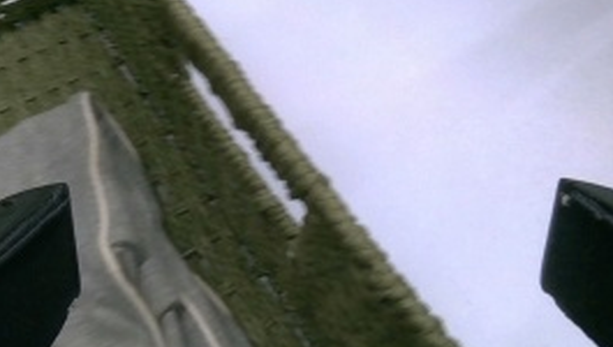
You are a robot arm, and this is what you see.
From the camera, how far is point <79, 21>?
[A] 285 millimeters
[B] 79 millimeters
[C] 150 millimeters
A
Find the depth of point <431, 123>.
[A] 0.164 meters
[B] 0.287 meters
B
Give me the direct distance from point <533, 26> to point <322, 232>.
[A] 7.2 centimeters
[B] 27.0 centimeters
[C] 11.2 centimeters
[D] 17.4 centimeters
B
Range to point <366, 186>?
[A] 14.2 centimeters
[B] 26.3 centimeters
B
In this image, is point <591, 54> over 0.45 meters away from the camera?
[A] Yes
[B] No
B
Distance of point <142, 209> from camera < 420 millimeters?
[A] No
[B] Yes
B
